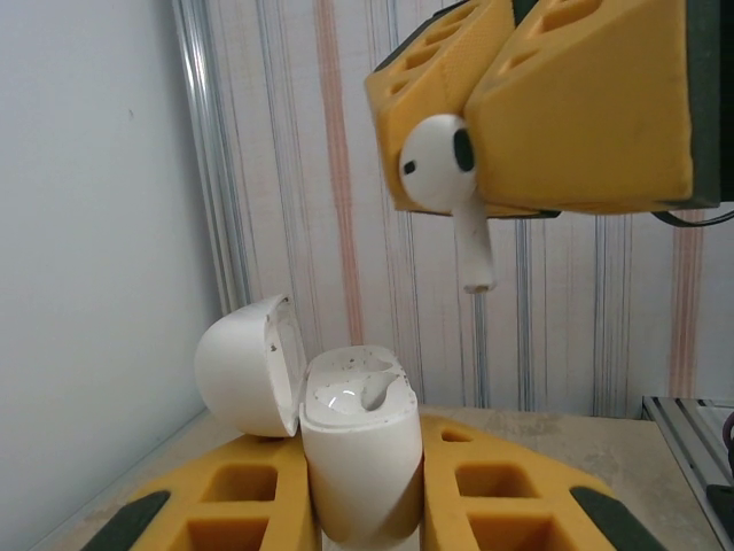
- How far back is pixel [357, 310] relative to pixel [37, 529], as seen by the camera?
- 229mm
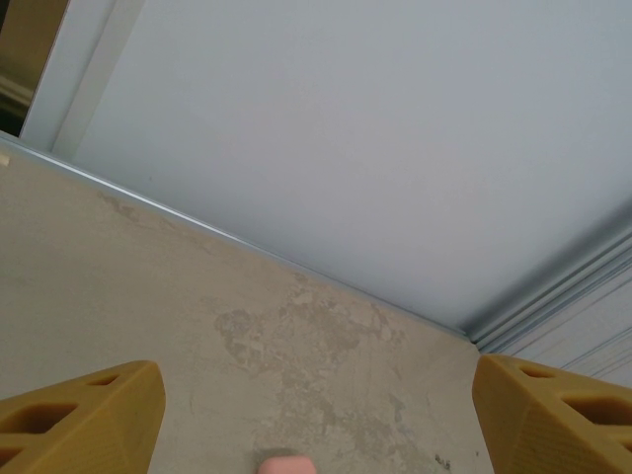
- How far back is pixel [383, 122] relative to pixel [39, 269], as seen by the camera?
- 239mm
